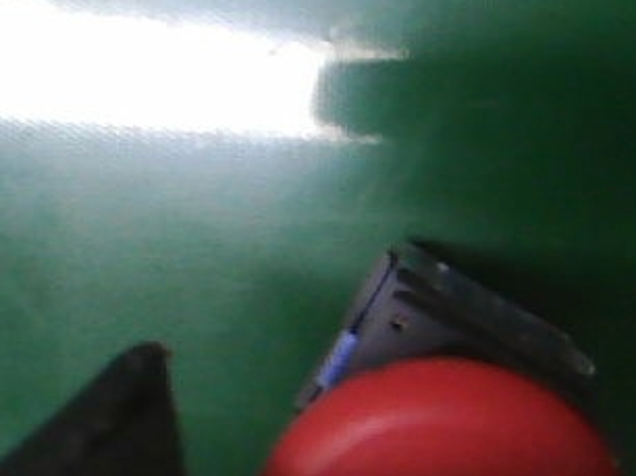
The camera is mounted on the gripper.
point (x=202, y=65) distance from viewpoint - 0.172 metres
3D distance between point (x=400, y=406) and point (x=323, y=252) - 0.068 metres
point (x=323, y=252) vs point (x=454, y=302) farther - point (x=323, y=252)
